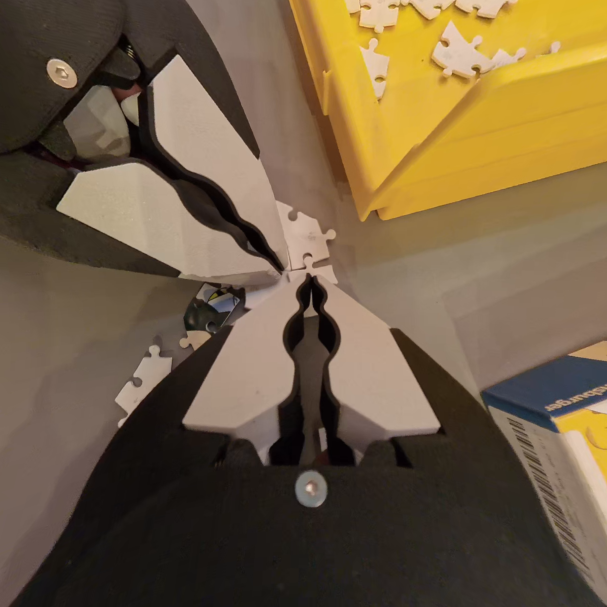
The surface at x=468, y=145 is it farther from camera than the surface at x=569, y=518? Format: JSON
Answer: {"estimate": false}
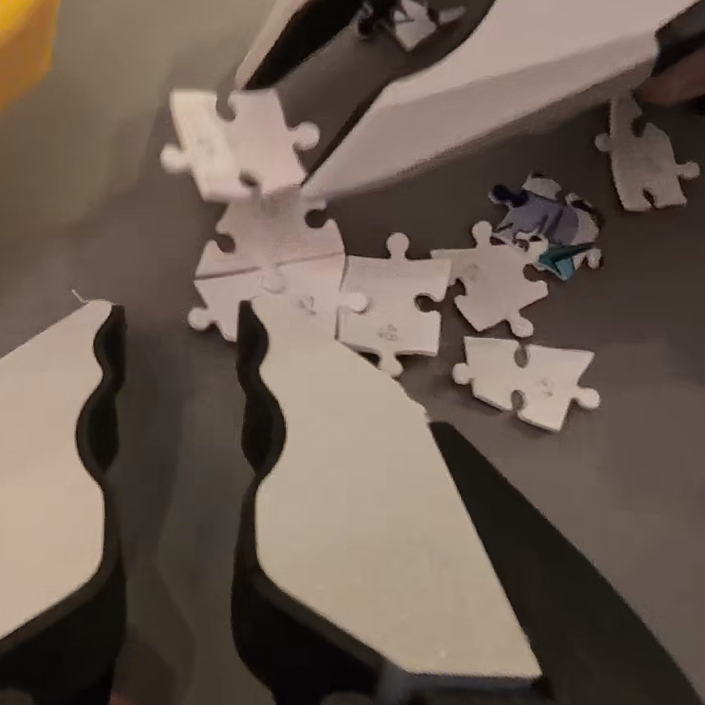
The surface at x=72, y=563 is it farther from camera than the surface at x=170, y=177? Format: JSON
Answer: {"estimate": false}
